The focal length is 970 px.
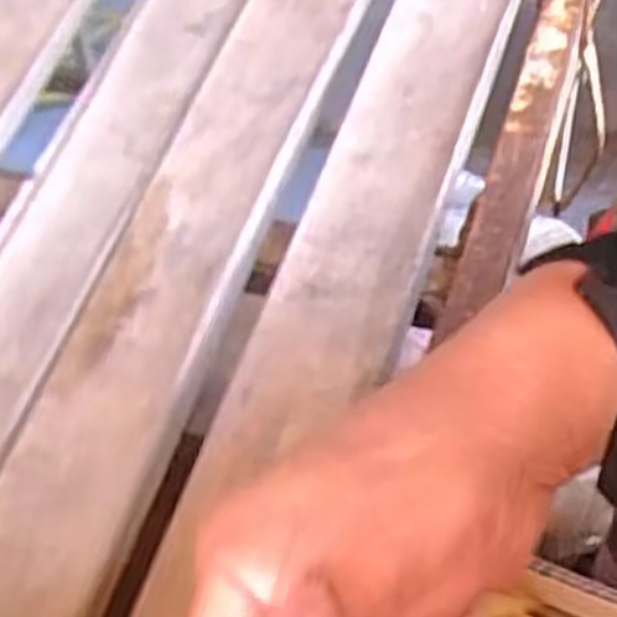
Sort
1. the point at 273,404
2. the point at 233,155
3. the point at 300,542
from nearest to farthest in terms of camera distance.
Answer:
the point at 300,542, the point at 273,404, the point at 233,155

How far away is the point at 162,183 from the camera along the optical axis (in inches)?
17.99

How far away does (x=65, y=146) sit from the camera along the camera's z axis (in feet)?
1.603

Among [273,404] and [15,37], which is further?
[15,37]

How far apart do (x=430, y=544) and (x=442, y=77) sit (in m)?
0.305

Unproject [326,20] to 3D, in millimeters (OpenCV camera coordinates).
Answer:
(11, -142, 497)

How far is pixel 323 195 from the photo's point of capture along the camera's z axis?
435mm

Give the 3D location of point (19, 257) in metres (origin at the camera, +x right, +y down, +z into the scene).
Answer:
(-0.127, -0.022, 0.457)

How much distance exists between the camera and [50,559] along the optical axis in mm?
368

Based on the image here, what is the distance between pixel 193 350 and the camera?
0.403 m

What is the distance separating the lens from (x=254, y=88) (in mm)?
478

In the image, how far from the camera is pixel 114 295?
430mm

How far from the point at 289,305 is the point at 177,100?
13.3 centimetres

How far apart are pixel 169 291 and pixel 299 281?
0.182 ft

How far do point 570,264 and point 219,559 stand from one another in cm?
11.8

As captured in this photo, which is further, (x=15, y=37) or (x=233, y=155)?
(x=15, y=37)

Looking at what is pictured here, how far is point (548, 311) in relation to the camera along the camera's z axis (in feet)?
0.803

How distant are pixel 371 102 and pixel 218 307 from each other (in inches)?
4.97

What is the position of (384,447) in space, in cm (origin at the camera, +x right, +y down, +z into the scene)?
(1.8, 3.2, 22.2)

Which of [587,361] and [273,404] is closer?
[587,361]

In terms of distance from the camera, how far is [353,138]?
0.450 meters

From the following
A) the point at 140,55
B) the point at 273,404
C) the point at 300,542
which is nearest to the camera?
the point at 300,542

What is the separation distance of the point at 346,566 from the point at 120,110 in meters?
0.338
